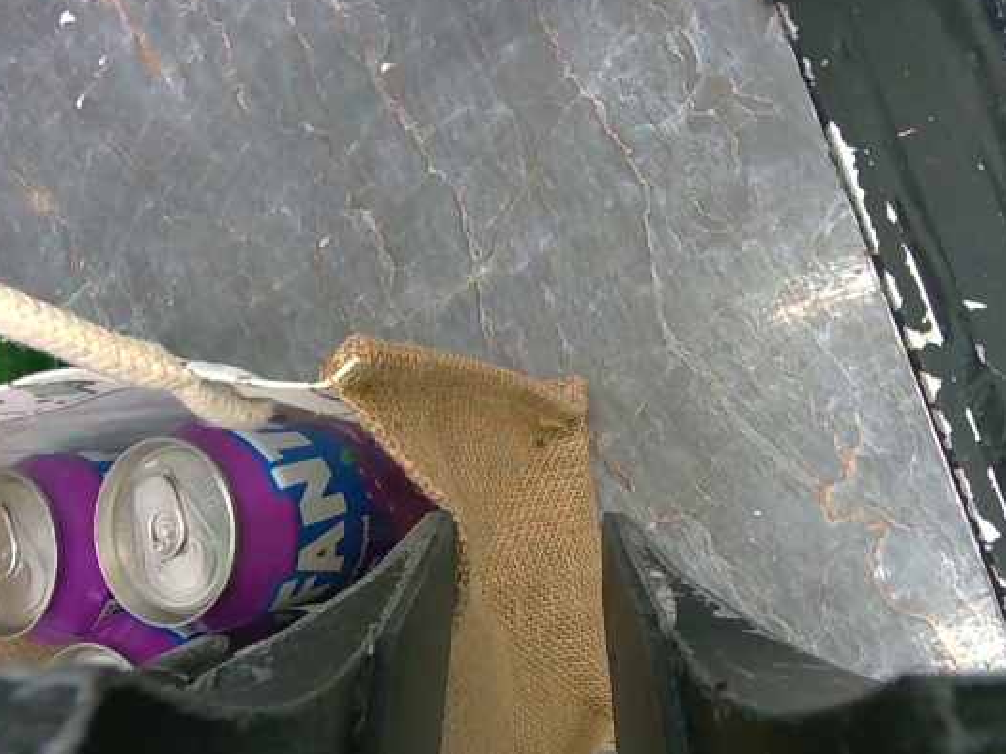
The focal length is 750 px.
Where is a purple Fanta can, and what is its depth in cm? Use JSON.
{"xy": [20, 565], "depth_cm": 23.4}
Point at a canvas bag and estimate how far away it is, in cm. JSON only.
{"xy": [486, 439], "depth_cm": 22.6}
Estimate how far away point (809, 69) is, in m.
0.259
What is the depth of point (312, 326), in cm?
33.2
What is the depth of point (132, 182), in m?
0.373
